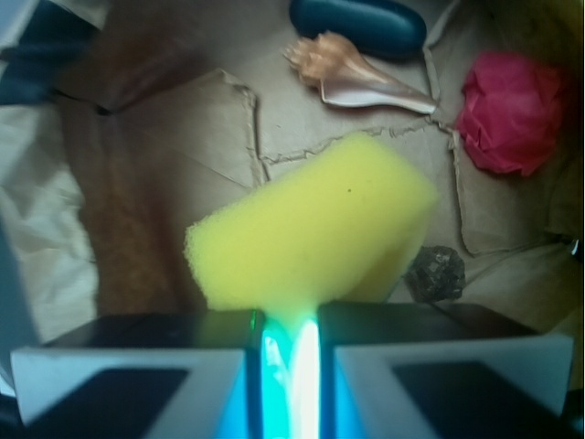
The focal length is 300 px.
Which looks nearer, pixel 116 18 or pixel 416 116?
pixel 116 18

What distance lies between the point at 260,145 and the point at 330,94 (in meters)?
0.048

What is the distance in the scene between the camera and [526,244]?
0.542 ft

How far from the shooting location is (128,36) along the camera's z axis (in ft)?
0.471

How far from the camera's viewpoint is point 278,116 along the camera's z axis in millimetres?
176

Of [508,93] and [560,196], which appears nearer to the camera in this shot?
[508,93]

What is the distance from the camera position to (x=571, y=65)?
0.406 feet

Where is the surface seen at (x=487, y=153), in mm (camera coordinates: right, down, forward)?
(105, -36, 145)

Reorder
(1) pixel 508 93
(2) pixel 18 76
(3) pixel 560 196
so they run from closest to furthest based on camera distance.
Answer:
(2) pixel 18 76 → (1) pixel 508 93 → (3) pixel 560 196

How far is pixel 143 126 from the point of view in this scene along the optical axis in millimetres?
185

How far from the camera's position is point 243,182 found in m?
0.181

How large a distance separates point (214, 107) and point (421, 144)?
0.400 ft

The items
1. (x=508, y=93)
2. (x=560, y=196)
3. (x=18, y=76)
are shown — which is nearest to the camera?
(x=18, y=76)

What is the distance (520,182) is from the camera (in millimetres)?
163

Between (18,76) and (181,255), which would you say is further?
(181,255)

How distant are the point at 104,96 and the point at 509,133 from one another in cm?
21.3

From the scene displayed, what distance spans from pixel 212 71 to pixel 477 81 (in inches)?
5.56

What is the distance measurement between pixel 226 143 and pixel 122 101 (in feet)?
0.233

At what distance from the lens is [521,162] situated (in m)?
0.139

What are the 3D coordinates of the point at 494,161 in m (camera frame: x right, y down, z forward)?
(0.109, -0.032, 0.146)

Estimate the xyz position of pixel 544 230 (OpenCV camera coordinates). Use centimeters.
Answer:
(15.4, 0.4, 16.3)

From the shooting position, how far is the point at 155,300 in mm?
195

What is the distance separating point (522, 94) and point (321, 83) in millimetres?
92
